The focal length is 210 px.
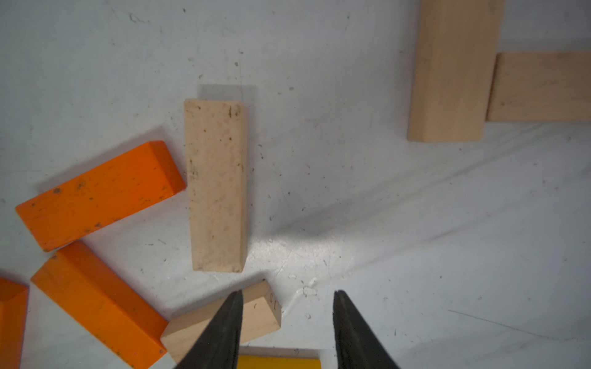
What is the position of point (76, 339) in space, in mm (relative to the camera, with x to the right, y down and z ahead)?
(-154, 105, 150)

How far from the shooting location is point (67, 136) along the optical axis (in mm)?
120

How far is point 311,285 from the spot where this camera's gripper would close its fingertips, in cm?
4.5

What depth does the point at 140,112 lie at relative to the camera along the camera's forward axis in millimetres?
117

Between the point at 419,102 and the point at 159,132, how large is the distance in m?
0.141

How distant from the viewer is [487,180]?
0.121 meters

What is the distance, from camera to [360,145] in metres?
0.118

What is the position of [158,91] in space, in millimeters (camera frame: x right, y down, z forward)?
(-71, -48, 114)

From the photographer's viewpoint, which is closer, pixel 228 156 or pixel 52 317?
pixel 228 156

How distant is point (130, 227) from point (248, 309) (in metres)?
0.088

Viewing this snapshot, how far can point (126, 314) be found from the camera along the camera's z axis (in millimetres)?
129

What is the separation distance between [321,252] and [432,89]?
101 mm

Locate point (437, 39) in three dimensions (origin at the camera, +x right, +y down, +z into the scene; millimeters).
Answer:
(68, -61, 94)

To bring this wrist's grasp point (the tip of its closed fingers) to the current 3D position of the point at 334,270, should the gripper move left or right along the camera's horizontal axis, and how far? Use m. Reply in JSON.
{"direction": "right", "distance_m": 0.030}

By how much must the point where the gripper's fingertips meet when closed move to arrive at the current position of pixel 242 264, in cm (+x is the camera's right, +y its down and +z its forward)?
(-2.7, -0.7, 2.5)

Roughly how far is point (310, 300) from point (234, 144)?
0.347 feet

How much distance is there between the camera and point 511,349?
0.144 m

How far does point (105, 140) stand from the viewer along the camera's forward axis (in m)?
0.120

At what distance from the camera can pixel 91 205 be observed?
11.4 cm

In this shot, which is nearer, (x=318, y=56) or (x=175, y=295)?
(x=318, y=56)

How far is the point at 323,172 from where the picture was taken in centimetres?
12.2

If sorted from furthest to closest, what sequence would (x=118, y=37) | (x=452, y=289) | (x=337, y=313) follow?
1. (x=452, y=289)
2. (x=118, y=37)
3. (x=337, y=313)

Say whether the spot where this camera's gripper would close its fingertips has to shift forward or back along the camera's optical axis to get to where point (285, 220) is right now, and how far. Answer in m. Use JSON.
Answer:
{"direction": "forward", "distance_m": 0.033}

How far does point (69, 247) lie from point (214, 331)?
0.124m

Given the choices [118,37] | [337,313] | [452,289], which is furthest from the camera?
[452,289]

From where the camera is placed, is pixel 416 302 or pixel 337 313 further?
pixel 416 302

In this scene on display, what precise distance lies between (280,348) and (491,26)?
0.679ft
